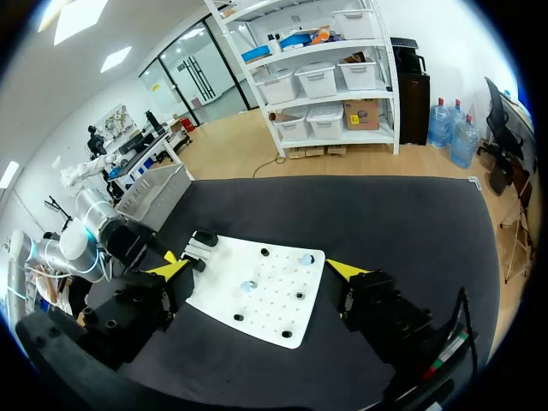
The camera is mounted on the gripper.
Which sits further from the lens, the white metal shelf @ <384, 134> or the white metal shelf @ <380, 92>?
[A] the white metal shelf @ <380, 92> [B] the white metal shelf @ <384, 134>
B
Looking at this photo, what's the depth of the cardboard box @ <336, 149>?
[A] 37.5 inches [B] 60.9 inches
B
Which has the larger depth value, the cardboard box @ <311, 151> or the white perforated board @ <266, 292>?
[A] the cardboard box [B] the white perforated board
A
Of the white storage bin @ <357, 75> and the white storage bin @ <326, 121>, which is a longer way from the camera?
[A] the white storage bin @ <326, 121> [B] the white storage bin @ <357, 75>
A
